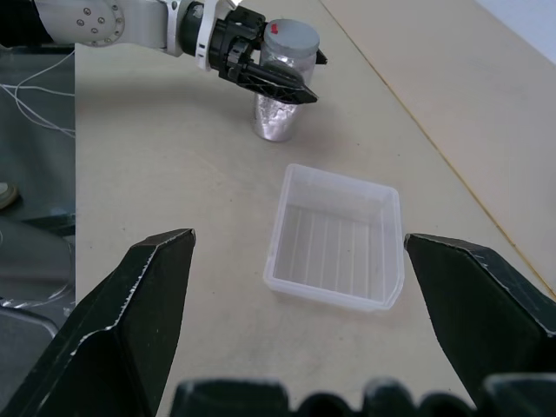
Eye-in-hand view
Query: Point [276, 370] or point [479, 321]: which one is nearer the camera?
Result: point [479, 321]
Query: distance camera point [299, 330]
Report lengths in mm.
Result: 259 millimetres
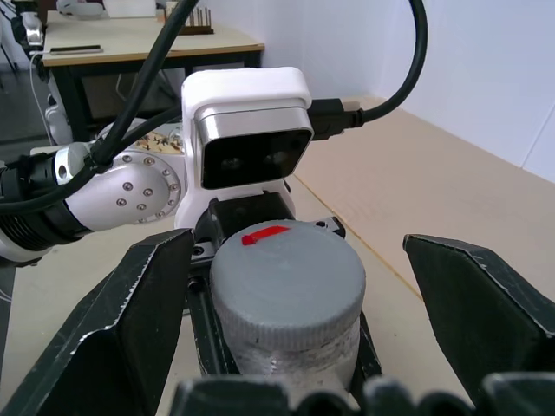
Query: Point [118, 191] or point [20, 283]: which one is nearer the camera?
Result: point [118, 191]
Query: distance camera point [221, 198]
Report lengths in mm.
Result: 163 millimetres
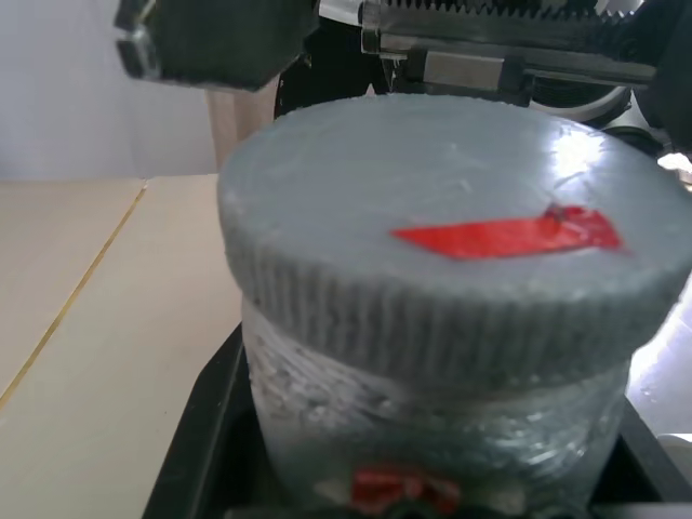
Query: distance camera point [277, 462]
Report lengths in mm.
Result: 62 millimetres
